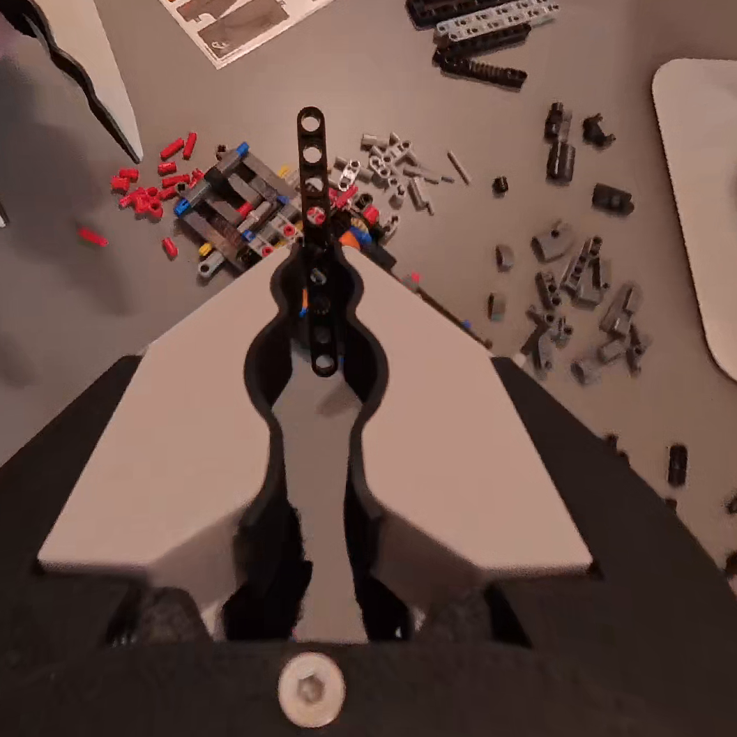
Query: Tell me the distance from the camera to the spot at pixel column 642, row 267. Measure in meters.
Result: 0.359 m
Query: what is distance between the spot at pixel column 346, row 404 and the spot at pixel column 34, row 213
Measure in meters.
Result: 0.201 m
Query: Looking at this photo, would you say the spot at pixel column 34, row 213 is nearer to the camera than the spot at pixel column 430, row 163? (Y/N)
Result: Y
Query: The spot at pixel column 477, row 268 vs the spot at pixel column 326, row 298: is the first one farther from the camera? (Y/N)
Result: Y
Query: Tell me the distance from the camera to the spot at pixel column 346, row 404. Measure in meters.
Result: 0.309 m
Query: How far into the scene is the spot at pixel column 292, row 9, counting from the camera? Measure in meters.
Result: 0.336 m
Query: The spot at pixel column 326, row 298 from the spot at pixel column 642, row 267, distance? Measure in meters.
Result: 0.282 m
